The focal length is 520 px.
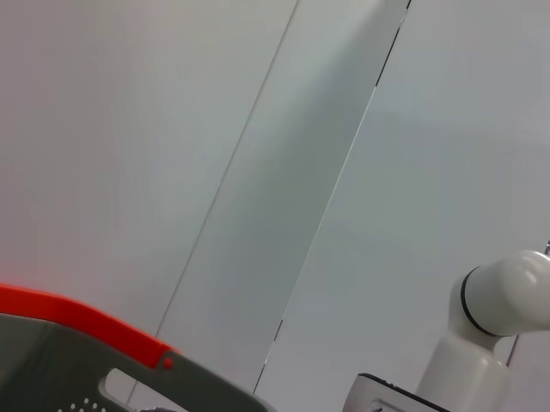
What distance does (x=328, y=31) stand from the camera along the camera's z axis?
0.818 meters

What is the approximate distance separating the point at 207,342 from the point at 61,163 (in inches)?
16.11

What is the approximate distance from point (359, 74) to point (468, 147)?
234 millimetres

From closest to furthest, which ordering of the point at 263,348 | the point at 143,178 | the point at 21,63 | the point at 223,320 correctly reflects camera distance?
the point at 21,63
the point at 143,178
the point at 223,320
the point at 263,348

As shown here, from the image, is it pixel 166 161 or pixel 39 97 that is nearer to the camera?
pixel 39 97

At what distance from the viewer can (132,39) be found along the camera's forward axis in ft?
1.646

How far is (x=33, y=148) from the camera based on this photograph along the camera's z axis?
0.449 meters

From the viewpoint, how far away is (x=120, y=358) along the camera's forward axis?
1.572ft

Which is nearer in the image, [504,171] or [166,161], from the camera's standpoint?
[166,161]

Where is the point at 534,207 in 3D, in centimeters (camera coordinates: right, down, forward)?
(43.6, -0.3, 86.8)

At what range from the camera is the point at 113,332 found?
19.23 inches

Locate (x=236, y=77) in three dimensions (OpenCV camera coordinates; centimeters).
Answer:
(-4.0, -16.5, 65.6)

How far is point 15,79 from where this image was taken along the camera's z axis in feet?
1.366

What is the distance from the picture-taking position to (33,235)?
474 mm

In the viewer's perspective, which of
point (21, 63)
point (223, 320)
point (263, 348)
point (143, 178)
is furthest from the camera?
point (263, 348)

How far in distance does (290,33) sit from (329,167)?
31.1 centimetres

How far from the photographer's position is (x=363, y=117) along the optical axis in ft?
3.283

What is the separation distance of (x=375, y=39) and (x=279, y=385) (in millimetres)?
662

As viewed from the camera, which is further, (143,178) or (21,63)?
(143,178)

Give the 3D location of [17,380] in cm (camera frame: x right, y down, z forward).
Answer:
(-22.4, 15.3, 47.1)

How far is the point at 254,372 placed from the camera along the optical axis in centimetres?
96.6

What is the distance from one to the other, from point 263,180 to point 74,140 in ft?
1.155

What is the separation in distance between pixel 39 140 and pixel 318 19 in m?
0.480
